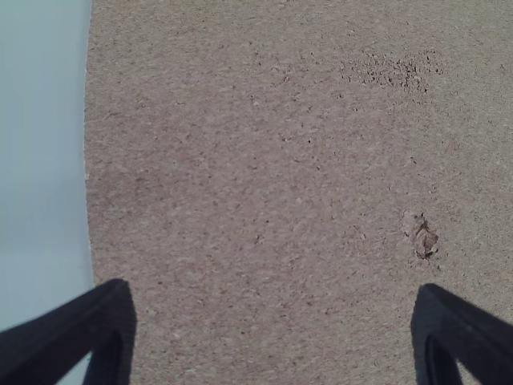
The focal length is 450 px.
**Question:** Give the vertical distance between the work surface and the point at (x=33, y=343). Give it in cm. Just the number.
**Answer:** 8.7

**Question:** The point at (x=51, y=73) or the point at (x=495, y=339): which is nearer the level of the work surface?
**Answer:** point at (x=51, y=73)

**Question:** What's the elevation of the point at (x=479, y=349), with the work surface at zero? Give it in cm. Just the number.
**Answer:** 8.7

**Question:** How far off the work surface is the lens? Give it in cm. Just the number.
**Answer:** 14.9

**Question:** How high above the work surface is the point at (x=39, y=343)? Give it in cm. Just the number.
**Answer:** 8.6

